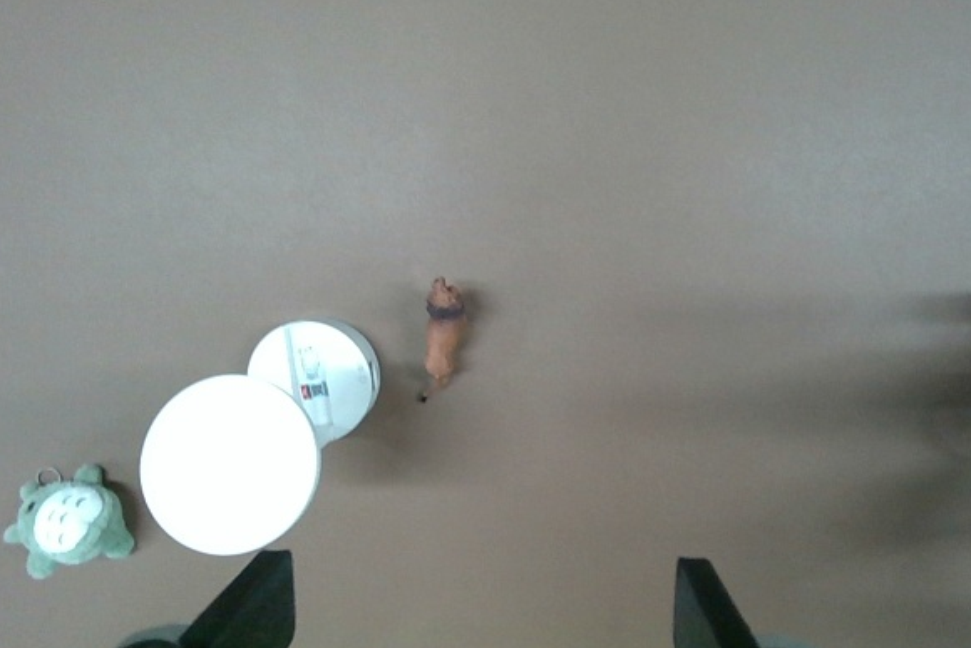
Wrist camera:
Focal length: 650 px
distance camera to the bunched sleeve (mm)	Bunched sleeve not visible
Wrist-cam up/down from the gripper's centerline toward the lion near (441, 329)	up
